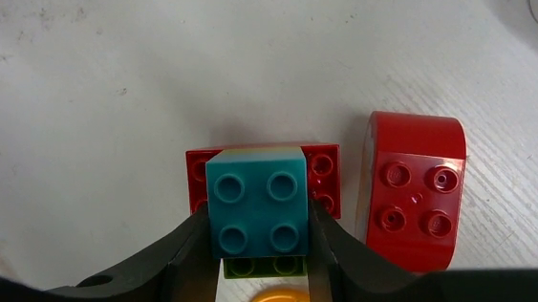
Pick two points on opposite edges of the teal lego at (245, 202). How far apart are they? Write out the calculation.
Actual size ~ 3.2 cm
Opposite edges: (209, 204), (307, 201)
Apparent size = sqrt((307 - 209)**2 + (204 - 201)**2) = 98 px
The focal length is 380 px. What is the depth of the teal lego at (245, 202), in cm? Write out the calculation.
Distance from the camera = focal length * actual size / apparent size = 380 * 3.2 / 98 = 12.4 cm
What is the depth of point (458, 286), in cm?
3.3
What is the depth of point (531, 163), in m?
0.165
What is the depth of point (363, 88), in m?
0.171
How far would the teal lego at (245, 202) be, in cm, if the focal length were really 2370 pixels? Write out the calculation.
Distance from the camera = focal length * actual size / apparent size = 2370 * 3.2 / 98 = 77.4 cm
